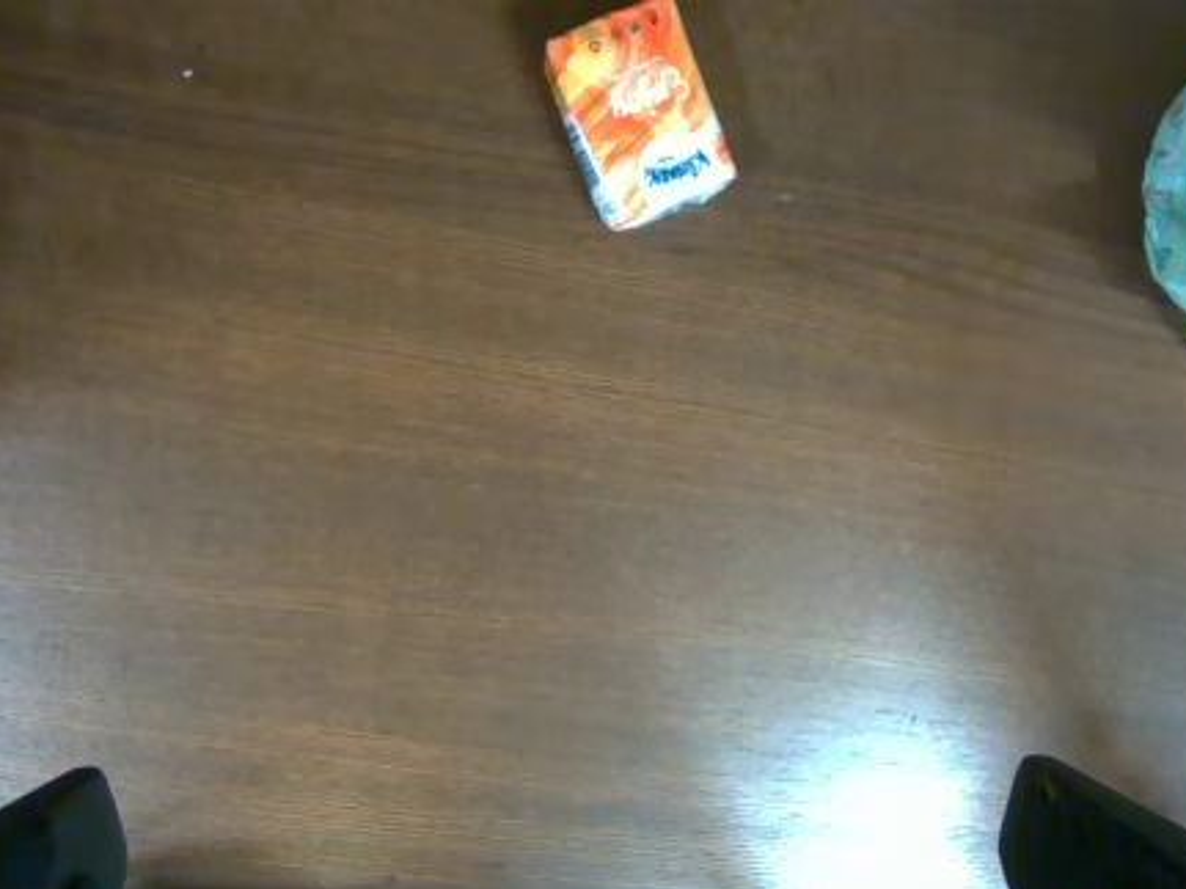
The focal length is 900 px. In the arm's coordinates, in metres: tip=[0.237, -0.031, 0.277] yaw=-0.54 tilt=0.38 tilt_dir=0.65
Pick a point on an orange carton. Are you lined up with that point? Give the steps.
Orange carton: pixel (626, 78)
Where the gripper would land: (466, 507)
Error right in the image ≈ 0.060 m
Error up in the image ≈ 0.168 m
Image right, in the arm's axes = (cos(yaw), sin(yaw)) = (cos(-0.54), sin(-0.54)) = (0.858, -0.514)
Image up, in the arm's axes = (-sin(yaw), cos(yaw)) = (0.514, 0.858)
Move = error right × image right + error up × image up = 0.060 × (0.858, -0.514) + 0.168 × (0.514, 0.858) = (0.138, 0.113) m
New position = tip + move = (0.237, -0.031) + (0.138, 0.113) = (0.375, 0.082) m
Length of the move = √(0.138² + 0.113²) = 0.178 m
Lined up (within 0.02 m)? 0.178 ≥ 0.02, so no
